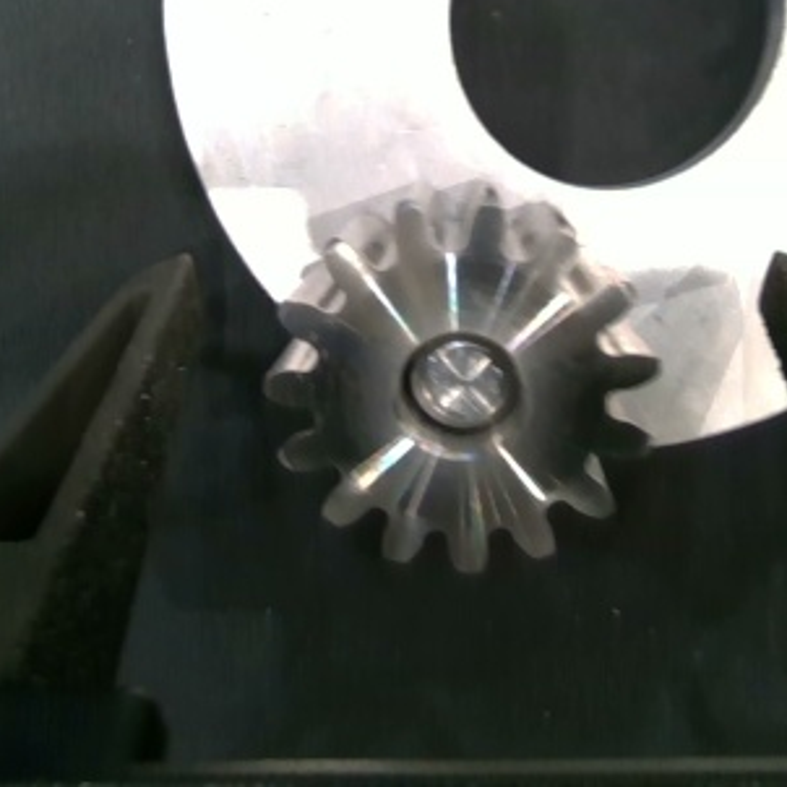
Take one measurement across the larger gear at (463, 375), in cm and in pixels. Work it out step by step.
Actual size ~ 4.4 cm
Edge pixels: (432, 533), (498, 201)
Apparent size = sqrt((498 - 432)**2 + (533 - 201)**2) = 338 px
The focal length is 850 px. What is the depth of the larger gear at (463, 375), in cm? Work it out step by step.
Distance = focal length * actual size / apparent size = 850 * 4.4 / 338 = 11.1 cm
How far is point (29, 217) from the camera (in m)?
0.145
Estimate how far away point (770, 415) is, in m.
0.138
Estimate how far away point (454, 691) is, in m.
0.162
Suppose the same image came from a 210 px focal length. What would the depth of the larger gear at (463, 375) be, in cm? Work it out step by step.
Distance = focal length * actual size / apparent size = 210 * 4.4 / 338 = 2.7 cm
